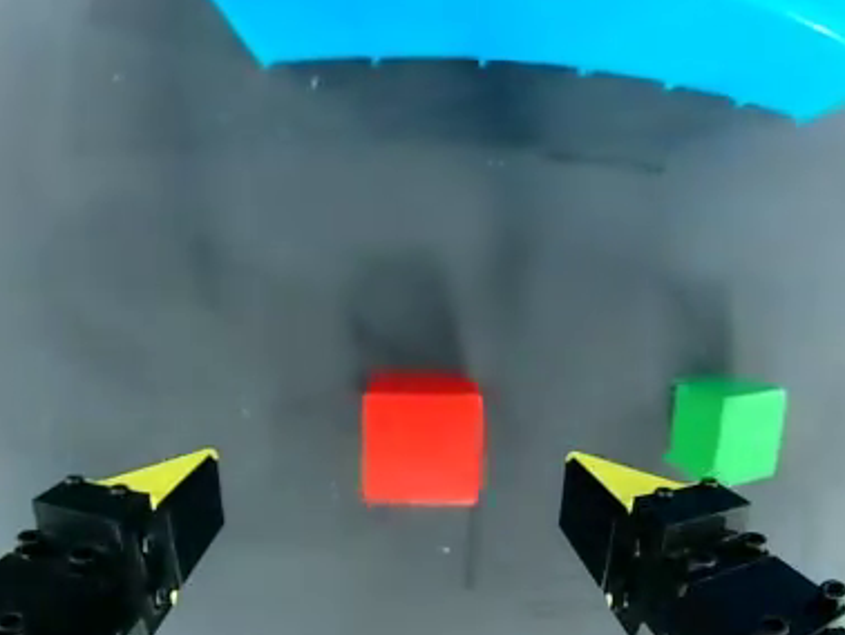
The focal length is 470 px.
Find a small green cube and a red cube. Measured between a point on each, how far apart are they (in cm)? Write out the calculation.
Small green cube: at (725, 432), depth ≈ 11.1 cm
Red cube: at (423, 421), depth ≈ 11.3 cm
Difference in the image plane ≈ 9.3 cm
Depth difference = 11.3 − 11.1 = 0.2 cm
Distance = √(difference in the image plane² + depth difference²) = √(9.3² + 0.2²) = 9.3 cm
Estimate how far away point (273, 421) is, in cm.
14.2
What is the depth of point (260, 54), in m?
0.135
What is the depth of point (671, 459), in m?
0.138
